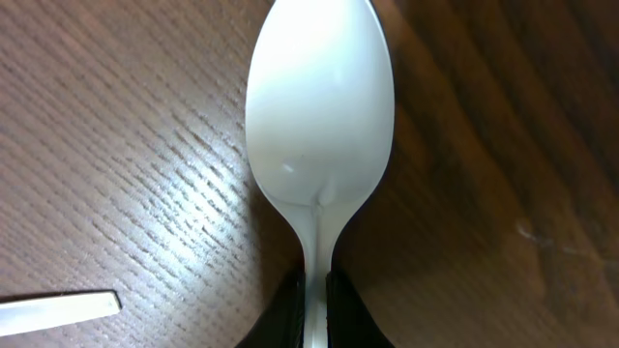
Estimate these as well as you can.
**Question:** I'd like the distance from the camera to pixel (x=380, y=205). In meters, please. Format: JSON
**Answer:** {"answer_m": 0.089}

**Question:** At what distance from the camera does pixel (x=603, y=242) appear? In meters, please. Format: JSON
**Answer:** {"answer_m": 0.092}

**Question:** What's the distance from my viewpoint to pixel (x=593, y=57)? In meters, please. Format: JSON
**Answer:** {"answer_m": 0.077}

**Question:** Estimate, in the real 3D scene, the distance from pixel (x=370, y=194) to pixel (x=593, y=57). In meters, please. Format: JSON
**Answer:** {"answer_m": 0.064}

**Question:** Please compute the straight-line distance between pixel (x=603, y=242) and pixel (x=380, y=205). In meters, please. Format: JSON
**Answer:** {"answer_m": 0.068}

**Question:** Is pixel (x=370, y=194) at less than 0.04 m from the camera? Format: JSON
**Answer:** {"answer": false}

